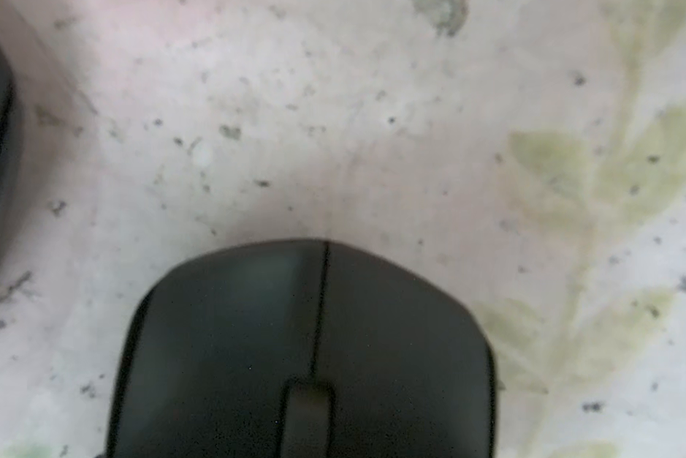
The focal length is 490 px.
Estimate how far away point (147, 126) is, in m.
0.077
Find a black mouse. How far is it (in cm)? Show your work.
Pixel: (301, 452)
Edge pixels: (108, 441), (493, 441)
Apparent size = 493 - 108 = 385 px
Real size: about 5.6 cm
Distance = focal length * real size / apparent size = 490 * 5.6 / 385 = 7.1 cm
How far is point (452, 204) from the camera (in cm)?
8.4
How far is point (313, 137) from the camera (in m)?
0.079
